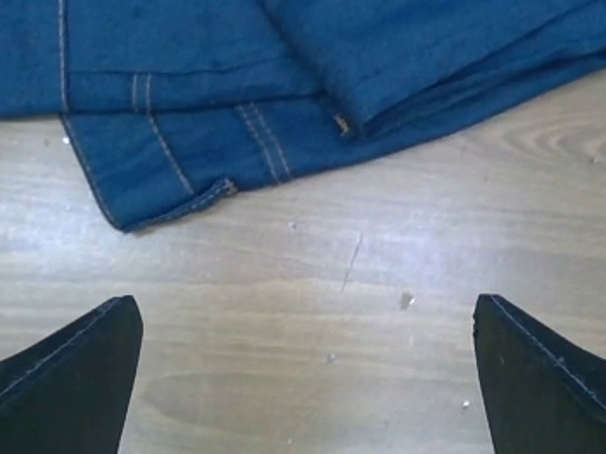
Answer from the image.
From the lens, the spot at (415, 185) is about 13 inches away.
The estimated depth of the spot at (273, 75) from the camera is 13 inches.
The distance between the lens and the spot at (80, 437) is 5 inches.
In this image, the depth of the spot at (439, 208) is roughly 13 inches.
